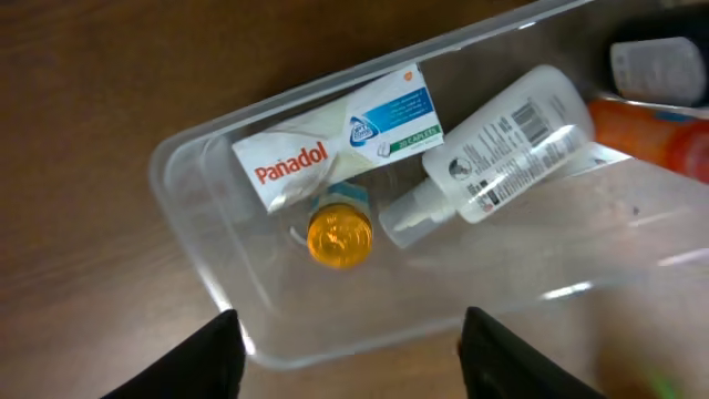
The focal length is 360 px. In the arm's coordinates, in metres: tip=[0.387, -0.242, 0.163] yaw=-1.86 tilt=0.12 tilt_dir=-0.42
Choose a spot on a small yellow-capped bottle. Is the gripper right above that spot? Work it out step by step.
Small yellow-capped bottle: at (338, 235)
Spot straight below the gripper: (350, 169)
Offset right in the image ~ -0.007 m
Offset up in the image ~ -0.026 m
Image right, in the arm's axes = (cos(yaw), sin(yaw)) = (cos(-1.86), sin(-1.86)) = (-0.285, -0.958)
Image up, in the arm's axes = (-sin(yaw), cos(yaw)) = (0.958, -0.285)
Move = offset right * image right + offset up * image up = -0.007 * (-0.285, -0.958) + (-0.026) * (0.958, -0.285) = (-0.023, 0.014) m
Target = tip + move = (0.387, -0.242) + (-0.023, 0.014) = (0.364, -0.228) m
Length of the move = sqrt((-0.023)**2 + 0.014**2) = 0.027 m
Lined up (within 0.02 m)? 0.027 >= 0.02, so no
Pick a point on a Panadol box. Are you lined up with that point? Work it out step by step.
Panadol box: at (332, 139)
Spot straight below the gripper: (350, 169)
Offset right in the image ~ -0.010 m
Offset up in the image ~ 0.028 m
Image right, in the arm's axes = (cos(yaw), sin(yaw)) = (cos(-1.86), sin(-1.86)) = (-0.285, -0.958)
Image up, in the arm's axes = (-sin(yaw), cos(yaw)) = (0.958, -0.285)
Move = offset right * image right + offset up * image up = -0.010 * (-0.285, -0.958) + 0.028 * (0.958, -0.285) = (0.030, 0.002) m
Target = tip + move = (0.387, -0.242) + (0.030, 0.002) = (0.417, -0.240) m
Length of the move = sqrt(0.030**2 + 0.002**2) = 0.030 m
Lined up (within 0.02 m)? 0.030 >= 0.02, so no
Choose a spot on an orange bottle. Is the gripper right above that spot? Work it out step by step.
Orange bottle: at (654, 122)
Spot straight below the gripper: (350, 169)
Offset right in the image ~ 0.159 m
Offset up in the image ~ 0.041 m
Image right, in the arm's axes = (cos(yaw), sin(yaw)) = (cos(-1.86), sin(-1.86)) = (-0.285, -0.958)
Image up, in the arm's axes = (-sin(yaw), cos(yaw)) = (0.958, -0.285)
Move = offset right * image right + offset up * image up = 0.159 * (-0.285, -0.958) + 0.041 * (0.958, -0.285) = (-0.006, -0.164) m
Target = tip + move = (0.387, -0.242) + (-0.006, -0.164) = (0.381, -0.406) m
Length of the move = sqrt((-0.006)**2 + (-0.164)**2) = 0.164 m
Lined up (within 0.02 m)? 0.164 >= 0.02, so no
